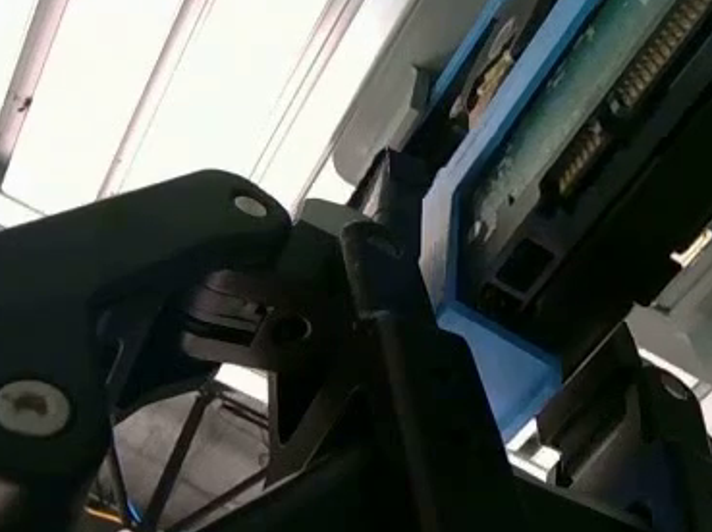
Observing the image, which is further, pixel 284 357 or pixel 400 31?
pixel 400 31

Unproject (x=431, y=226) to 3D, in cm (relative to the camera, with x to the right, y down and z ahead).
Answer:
(1.3, -0.7, 13.3)

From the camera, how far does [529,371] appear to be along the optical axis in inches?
4.25

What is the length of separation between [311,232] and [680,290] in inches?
7.52

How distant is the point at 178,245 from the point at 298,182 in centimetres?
18.6

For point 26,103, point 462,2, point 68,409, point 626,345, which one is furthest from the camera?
point 26,103

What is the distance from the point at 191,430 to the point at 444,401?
1297mm

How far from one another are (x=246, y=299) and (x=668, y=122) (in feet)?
0.198

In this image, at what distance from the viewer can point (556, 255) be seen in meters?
0.104

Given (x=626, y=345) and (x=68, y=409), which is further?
(x=626, y=345)

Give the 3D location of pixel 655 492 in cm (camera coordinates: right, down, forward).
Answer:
(3.8, 2.9, 9.2)

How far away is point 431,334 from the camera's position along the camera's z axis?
0.095 meters

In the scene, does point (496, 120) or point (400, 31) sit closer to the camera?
point (496, 120)

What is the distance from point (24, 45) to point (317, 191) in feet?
0.352

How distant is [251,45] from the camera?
256mm

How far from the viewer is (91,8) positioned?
256 millimetres

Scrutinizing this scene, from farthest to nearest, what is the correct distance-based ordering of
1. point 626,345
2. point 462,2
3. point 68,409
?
point 462,2, point 626,345, point 68,409

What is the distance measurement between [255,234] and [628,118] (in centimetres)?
5.2

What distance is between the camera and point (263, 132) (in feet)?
0.888

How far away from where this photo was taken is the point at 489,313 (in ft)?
0.357

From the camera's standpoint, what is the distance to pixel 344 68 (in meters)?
0.256

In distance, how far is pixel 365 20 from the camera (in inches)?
9.71

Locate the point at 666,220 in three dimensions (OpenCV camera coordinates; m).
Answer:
(0.043, -0.006, 0.102)
